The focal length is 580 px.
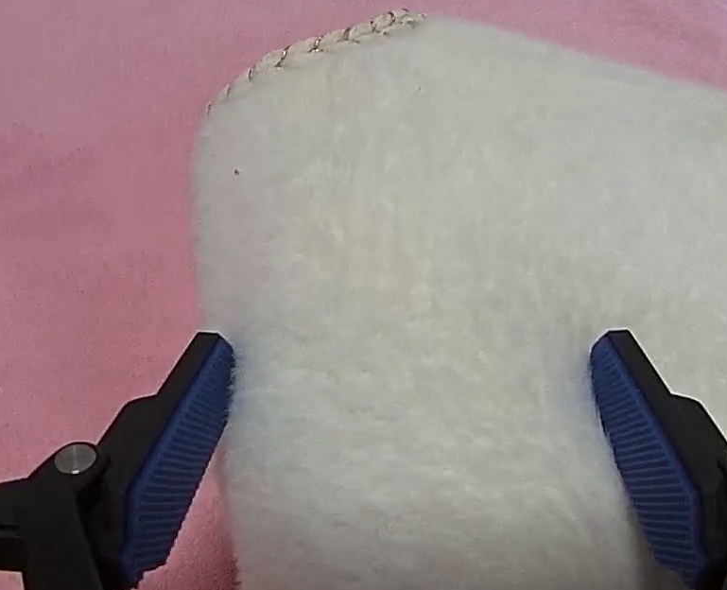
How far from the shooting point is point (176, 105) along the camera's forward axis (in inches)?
8.74

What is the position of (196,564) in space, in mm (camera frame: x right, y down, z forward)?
(-44, 73, 139)

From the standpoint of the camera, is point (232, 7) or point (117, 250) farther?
point (232, 7)

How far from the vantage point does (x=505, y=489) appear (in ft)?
0.34

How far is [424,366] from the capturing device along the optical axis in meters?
0.12

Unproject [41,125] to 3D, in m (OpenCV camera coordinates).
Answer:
(-0.142, -0.067, 0.217)

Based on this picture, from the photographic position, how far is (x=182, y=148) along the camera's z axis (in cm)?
21.1

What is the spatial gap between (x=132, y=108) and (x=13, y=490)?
18.9cm

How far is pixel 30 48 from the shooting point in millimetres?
244

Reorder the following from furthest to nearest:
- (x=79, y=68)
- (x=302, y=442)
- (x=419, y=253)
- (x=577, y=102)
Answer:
(x=79, y=68), (x=577, y=102), (x=419, y=253), (x=302, y=442)

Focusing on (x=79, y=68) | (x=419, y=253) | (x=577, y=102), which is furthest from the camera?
(x=79, y=68)

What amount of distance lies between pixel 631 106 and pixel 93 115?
0.695 ft

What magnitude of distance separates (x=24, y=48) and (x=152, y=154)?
0.403ft

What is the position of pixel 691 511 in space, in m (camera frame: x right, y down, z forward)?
(0.045, 0.033, 0.069)

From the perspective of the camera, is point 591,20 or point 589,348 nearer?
point 589,348

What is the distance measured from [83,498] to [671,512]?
3.33 inches

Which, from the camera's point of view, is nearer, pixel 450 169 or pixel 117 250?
pixel 450 169

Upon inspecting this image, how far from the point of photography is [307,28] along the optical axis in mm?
245

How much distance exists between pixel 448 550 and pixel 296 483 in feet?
0.10

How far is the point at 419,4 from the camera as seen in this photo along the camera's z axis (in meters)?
0.25

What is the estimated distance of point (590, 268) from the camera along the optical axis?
0.14 meters

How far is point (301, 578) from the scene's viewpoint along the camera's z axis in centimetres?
10.1

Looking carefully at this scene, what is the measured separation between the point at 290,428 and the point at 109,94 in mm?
185
